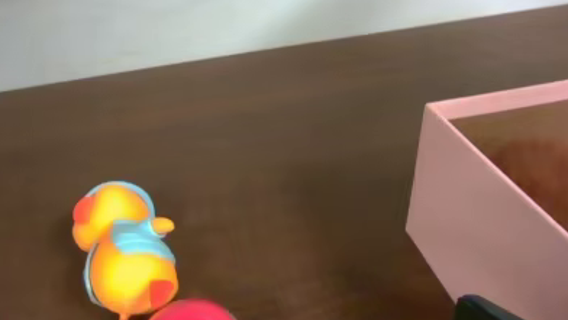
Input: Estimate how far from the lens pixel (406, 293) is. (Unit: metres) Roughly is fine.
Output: 0.30
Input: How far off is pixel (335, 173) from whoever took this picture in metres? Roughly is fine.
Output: 0.40
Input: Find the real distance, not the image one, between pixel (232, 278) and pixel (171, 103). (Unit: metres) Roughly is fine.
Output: 0.27
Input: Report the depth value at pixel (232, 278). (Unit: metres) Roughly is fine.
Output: 0.31
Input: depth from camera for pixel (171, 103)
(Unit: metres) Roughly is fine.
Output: 0.52
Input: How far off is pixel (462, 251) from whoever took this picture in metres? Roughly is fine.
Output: 0.28
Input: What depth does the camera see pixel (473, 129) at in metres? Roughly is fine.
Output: 0.28
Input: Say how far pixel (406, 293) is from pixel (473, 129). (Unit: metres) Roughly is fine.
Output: 0.11
